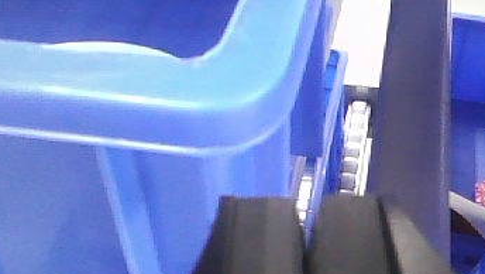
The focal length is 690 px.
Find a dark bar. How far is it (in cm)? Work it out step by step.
Pixel: (423, 65)
Opposite edges: (383, 69), (450, 69)
Size in pixels = 450 - 383 = 67 px
True size ≈ 3.7 cm
Depth = focal length × true size / size in pixels = 690 × 3.7 / 67 = 38.1 cm
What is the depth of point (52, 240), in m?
0.201
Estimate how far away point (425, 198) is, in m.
0.300
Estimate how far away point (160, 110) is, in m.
0.147
